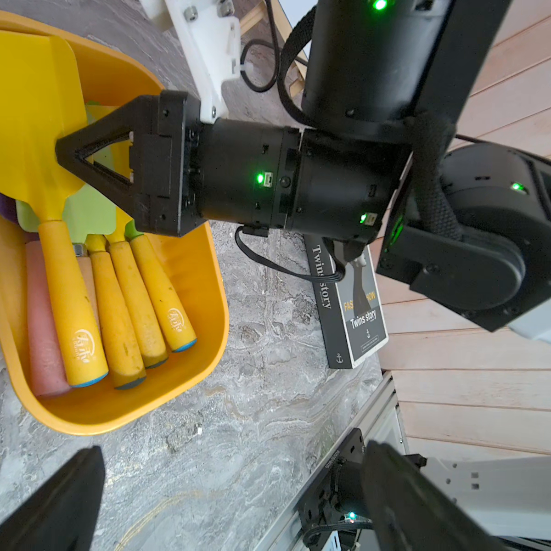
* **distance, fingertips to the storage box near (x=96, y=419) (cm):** 13
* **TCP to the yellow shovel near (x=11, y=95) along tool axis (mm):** 135
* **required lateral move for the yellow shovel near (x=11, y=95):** left
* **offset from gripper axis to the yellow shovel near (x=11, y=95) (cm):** left 12, up 10
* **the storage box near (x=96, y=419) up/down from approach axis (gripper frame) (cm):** down 7
